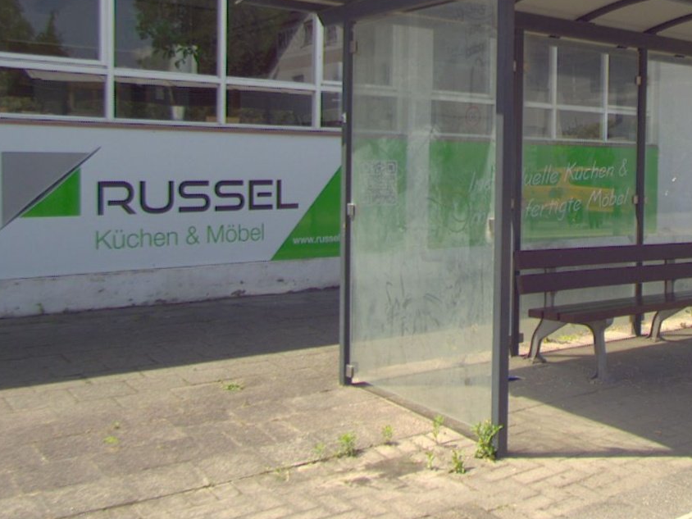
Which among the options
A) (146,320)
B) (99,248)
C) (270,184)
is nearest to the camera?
(146,320)

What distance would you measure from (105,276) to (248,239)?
137cm

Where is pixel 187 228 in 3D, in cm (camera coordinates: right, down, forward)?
(-143, -29, 793)

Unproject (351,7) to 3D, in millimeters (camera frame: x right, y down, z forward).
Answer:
(31, -1410, 4706)

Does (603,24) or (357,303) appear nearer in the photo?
(603,24)

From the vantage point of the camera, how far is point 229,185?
26.6ft

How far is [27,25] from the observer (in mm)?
14348

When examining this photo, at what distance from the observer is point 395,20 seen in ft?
14.5

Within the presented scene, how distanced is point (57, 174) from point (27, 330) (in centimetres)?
137

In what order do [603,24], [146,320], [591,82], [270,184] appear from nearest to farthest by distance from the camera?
[603,24] < [146,320] < [270,184] < [591,82]

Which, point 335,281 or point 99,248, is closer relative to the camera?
point 99,248

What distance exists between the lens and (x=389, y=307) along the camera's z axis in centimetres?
757

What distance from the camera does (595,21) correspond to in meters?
5.74

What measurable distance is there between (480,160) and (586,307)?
2.95 metres

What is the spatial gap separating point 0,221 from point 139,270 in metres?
1.17

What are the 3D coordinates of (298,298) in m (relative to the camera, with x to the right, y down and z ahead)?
(-0.43, 0.35, 8.07)

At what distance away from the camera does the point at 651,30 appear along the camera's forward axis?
20.0 feet

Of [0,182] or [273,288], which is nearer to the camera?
[0,182]

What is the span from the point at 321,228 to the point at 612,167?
463 cm

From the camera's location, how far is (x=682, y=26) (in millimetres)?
6227

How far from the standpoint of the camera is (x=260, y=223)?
27.1 ft

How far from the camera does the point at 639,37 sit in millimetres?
6031

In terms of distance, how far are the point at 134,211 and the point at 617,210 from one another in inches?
258
